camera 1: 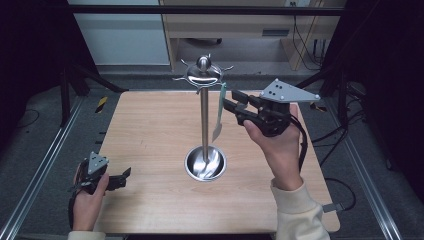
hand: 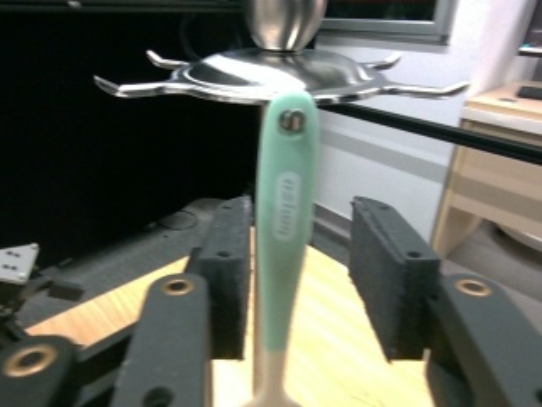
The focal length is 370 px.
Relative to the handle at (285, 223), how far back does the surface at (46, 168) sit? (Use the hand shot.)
Roughly 1.27 m
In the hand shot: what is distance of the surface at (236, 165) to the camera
Roughly 1.99 m
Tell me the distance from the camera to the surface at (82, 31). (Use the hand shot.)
Roughly 1.29 m
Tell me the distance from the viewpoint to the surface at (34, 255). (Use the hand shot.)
Roughly 0.40 m
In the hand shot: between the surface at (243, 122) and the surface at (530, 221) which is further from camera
The surface at (243, 122)
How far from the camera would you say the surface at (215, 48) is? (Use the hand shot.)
Roughly 1.66 m
